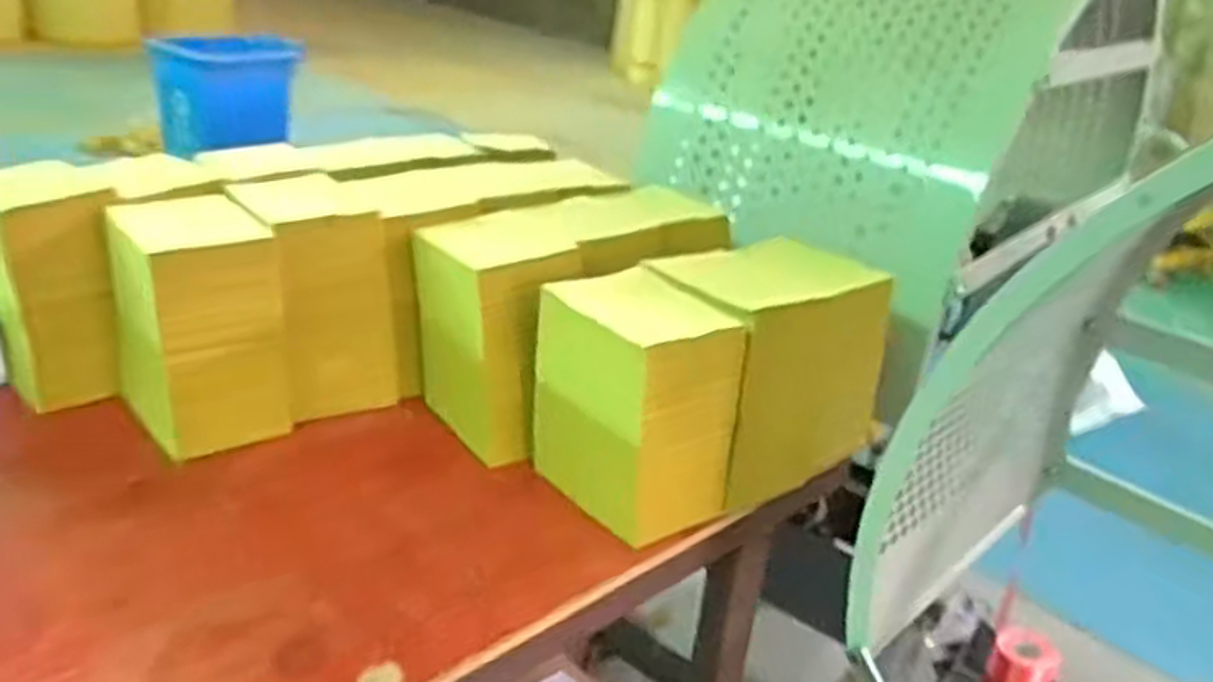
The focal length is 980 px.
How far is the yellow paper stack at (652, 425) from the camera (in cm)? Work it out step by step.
Endpoints: (638, 265), (638, 548)
Real size ≈ 26.5 cm
Size in the image = 548 − 265 = 283 px
Distance = focal length × real size / size in the image = 980 × 26.5 / 283 = 91.8 cm
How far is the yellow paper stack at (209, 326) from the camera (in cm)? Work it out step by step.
Endpoints: (189, 196), (213, 454)
Real size ≈ 25.7 cm
Size in the image = √((213 − 189)² + (454 − 196)²) = 259 px
Distance = focal length × real size / size in the image = 980 × 25.7 / 259 = 97.2 cm
